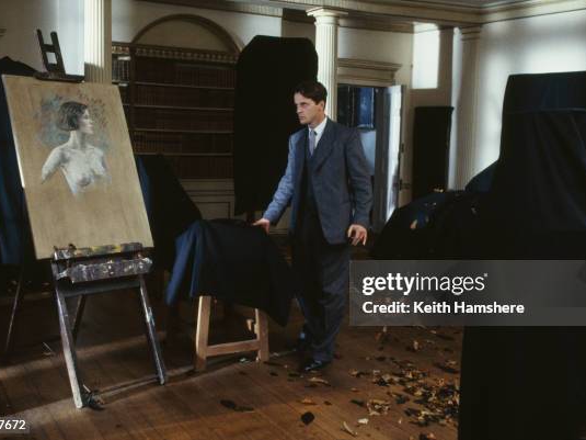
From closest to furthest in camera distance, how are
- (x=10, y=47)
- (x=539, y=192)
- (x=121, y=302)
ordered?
(x=539, y=192)
(x=121, y=302)
(x=10, y=47)

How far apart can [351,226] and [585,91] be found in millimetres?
5889

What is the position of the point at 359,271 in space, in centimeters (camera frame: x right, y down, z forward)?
(61, 47, 608)

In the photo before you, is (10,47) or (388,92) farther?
(388,92)

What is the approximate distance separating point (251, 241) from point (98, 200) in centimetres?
91

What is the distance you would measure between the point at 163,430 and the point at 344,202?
63.6 inches

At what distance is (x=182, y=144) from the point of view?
8742 millimetres

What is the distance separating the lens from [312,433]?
10.3ft

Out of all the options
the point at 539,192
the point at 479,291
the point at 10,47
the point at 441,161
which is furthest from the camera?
the point at 441,161

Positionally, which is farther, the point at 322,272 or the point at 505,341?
the point at 322,272

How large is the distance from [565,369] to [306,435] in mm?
1316

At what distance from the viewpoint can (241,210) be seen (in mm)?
5658

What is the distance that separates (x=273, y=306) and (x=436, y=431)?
1.25 metres

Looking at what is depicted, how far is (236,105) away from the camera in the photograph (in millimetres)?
5673

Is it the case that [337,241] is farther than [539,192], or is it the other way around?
[337,241]

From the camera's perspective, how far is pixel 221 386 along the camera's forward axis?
12.2ft

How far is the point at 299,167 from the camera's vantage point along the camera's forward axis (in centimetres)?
404

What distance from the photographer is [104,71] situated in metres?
6.69

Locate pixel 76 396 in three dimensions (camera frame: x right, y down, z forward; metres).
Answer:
(-1.10, 0.89, 3.38)

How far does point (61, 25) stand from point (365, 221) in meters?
5.30

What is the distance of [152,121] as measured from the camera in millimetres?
8537

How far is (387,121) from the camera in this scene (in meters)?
10.3

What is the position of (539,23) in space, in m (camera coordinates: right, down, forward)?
(3.29, -2.61, 8.96)
